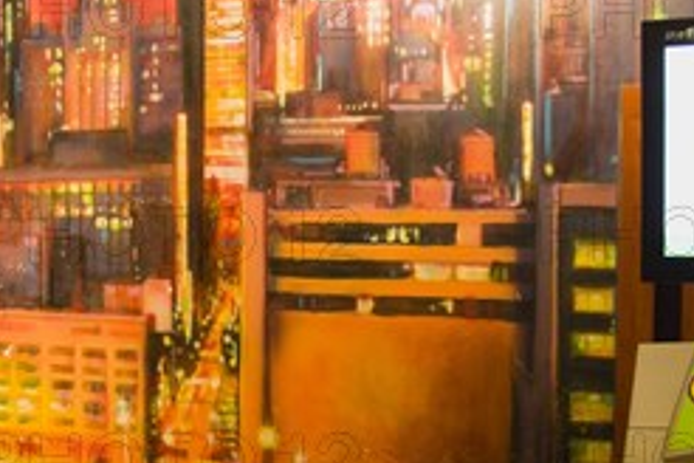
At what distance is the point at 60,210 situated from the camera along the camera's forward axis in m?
2.99

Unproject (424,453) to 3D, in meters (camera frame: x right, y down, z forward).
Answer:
(0.18, 0.52, 2.64)

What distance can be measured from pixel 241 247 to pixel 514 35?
814mm

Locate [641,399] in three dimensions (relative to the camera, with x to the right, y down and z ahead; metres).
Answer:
(0.46, 0.27, 1.81)

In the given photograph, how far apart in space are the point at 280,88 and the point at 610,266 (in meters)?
0.88

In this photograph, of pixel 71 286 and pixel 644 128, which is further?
pixel 71 286

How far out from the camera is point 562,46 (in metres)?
2.55

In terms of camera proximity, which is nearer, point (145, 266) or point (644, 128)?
point (644, 128)

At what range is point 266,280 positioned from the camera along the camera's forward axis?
2.76m

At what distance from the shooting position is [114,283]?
2.92 meters

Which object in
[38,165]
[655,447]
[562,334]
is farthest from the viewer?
[38,165]

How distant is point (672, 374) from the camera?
182 cm

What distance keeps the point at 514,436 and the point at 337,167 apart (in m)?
0.75

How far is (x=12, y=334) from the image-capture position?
3056 mm

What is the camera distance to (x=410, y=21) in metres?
2.66

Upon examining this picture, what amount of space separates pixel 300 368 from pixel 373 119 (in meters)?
0.62

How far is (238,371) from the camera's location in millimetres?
2785

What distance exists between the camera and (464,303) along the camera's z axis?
8.54 feet

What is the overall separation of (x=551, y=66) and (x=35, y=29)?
1.38m

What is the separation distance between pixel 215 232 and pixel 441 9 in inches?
29.9

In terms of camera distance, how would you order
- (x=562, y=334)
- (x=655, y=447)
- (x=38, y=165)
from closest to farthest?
(x=655, y=447) → (x=562, y=334) → (x=38, y=165)

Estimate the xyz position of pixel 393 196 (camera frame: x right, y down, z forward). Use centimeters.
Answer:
(11, -8, 265)

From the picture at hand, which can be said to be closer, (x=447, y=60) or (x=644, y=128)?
(x=644, y=128)
